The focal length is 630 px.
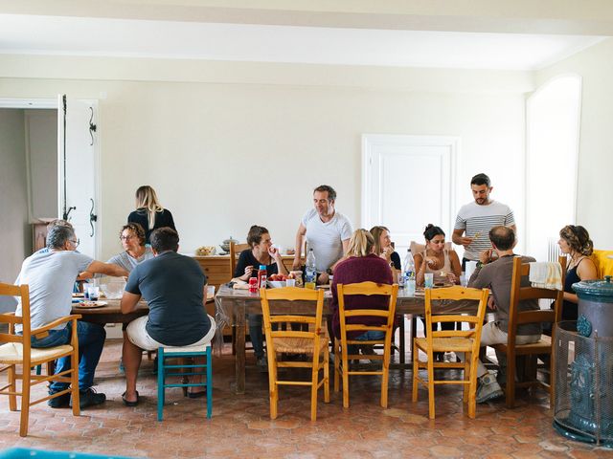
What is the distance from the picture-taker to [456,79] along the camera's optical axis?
745 cm

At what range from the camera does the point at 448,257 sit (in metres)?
5.39

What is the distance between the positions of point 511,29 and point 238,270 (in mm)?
2899

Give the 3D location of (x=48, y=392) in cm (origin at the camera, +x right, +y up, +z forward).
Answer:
(-189, -120, 465)

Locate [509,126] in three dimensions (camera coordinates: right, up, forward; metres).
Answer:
(2.45, 1.25, 7.68)

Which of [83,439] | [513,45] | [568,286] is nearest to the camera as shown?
[83,439]

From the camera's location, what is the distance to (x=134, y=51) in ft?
22.5

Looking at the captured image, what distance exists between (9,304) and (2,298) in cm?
10

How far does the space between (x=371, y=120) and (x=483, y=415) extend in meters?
4.09

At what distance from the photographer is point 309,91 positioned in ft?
24.1

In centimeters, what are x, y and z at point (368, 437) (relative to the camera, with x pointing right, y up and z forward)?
(38, -127, 387)

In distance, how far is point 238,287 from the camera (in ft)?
15.8

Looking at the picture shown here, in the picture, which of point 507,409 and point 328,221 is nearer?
point 507,409

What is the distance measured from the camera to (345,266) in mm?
4469

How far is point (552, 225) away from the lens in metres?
7.30

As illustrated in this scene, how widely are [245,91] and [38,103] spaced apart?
2265 mm

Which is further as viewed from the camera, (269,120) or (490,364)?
(269,120)

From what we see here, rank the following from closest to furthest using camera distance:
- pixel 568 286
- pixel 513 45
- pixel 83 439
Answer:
pixel 83 439
pixel 568 286
pixel 513 45

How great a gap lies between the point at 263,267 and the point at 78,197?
9.76ft

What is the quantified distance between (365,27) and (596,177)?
114 inches

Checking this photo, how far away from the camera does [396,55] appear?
22.6ft

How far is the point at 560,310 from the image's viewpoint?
14.4 feet

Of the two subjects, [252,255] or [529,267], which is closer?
[529,267]
